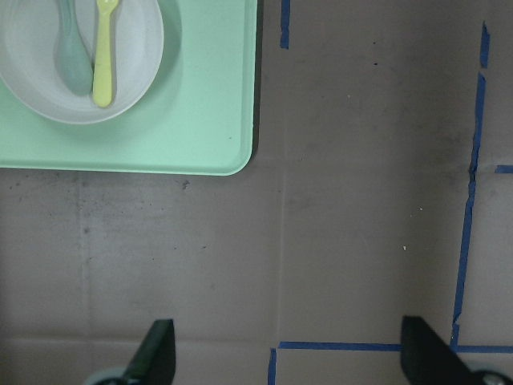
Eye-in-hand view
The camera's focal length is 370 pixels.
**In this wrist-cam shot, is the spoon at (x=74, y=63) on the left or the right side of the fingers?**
Left, that's it.

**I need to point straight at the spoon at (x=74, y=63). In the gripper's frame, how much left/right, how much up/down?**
It's 0.23 m to the left and 0.18 m up in the gripper's frame.

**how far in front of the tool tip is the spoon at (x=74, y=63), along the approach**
Approximately 0.28 m.

